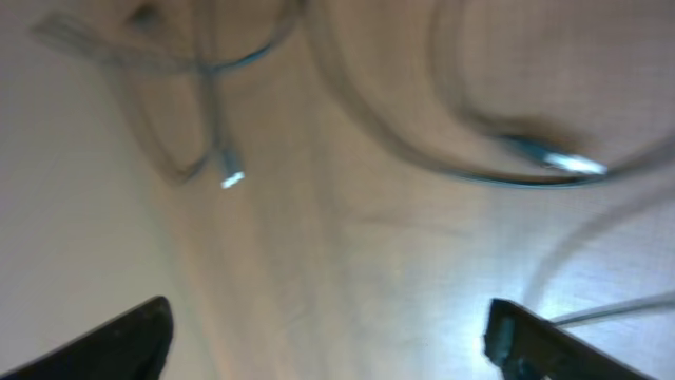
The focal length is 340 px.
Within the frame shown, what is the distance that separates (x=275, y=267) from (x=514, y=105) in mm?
245

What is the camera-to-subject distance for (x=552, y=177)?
0.163m

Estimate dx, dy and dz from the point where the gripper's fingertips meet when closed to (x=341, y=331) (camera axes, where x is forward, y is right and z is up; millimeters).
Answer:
(207, 7, -91)

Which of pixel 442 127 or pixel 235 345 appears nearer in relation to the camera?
pixel 442 127

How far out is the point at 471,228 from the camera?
0.643 feet

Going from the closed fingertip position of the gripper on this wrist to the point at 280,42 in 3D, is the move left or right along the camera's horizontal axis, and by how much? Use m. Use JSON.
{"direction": "left", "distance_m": 0.036}

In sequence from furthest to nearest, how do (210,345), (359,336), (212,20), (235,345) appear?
(210,345)
(235,345)
(359,336)
(212,20)

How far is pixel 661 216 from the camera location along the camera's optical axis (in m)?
0.144

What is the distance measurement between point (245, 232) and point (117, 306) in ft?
0.685

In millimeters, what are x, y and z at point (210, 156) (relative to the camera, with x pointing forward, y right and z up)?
(326, -118, 31)

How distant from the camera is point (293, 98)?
0.240 m

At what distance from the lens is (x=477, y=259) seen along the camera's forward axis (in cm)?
20.1

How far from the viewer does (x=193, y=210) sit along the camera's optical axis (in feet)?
1.257

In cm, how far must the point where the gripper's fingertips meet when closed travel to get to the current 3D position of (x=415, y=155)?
12.8

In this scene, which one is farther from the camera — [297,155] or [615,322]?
[297,155]

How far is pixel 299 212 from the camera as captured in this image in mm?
279

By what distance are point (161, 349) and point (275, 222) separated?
214 millimetres

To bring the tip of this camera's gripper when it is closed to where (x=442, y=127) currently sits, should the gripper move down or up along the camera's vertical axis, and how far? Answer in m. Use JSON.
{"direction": "up", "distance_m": 0.069}

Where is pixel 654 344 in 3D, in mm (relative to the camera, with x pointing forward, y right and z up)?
(162, 153, -74)

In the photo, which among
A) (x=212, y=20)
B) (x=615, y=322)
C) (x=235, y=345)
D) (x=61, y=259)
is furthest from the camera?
(x=235, y=345)

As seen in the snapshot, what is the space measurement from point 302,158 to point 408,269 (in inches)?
4.32

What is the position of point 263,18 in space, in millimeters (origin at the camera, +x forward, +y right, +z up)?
(231, -48, 116)

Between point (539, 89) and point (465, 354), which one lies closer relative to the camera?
point (539, 89)

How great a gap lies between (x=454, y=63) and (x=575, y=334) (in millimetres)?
157

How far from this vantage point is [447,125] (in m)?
0.183

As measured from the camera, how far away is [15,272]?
1.094 ft

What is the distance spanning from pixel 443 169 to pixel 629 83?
86mm
